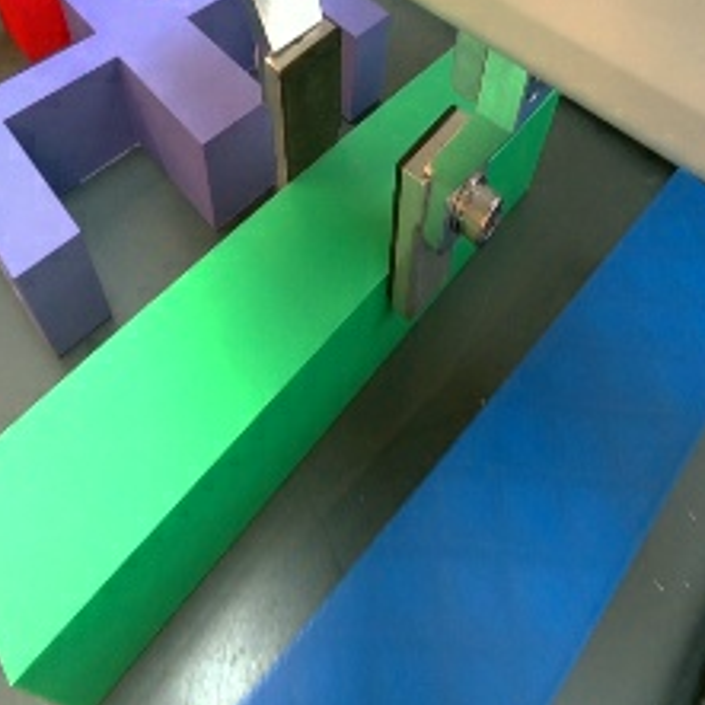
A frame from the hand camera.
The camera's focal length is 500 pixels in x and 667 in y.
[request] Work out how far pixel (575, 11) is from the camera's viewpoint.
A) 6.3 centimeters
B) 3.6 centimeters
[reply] A
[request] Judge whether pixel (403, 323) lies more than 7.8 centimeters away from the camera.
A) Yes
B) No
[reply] A
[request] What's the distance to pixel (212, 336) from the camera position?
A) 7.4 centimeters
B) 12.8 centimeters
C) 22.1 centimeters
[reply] B
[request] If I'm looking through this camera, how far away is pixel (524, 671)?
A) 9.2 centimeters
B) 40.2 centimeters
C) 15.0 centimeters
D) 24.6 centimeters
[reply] A
